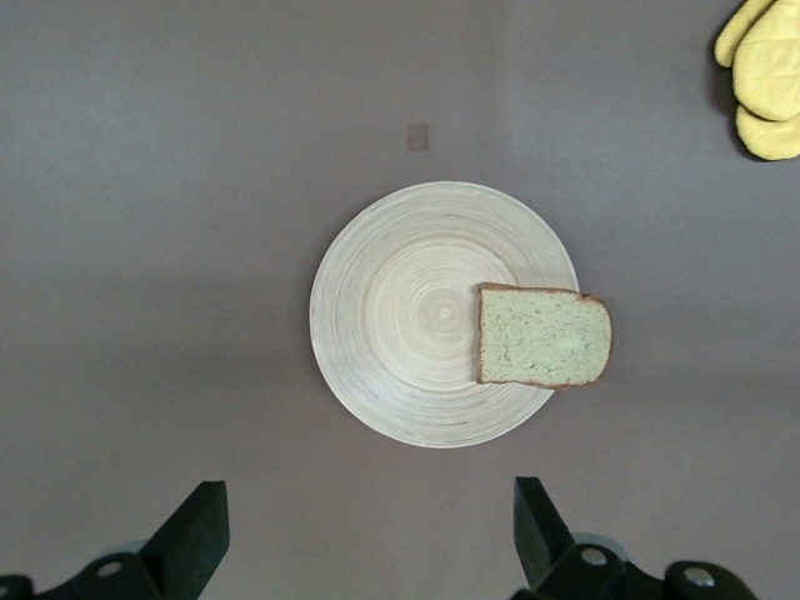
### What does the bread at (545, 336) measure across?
About 138 mm.

